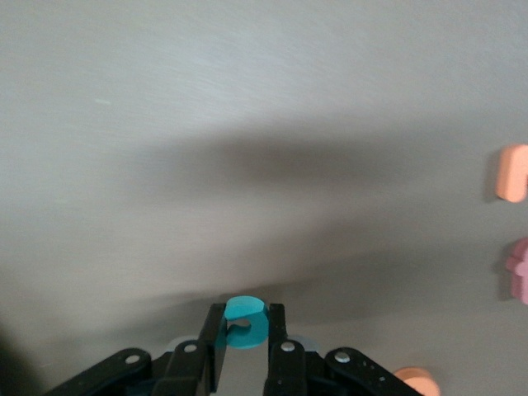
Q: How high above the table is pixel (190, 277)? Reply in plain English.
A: Measured up from the table, pixel (190, 277) is at 0.0 centimetres.
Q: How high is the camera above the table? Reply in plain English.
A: The lens's height over the table is 14.8 centimetres.
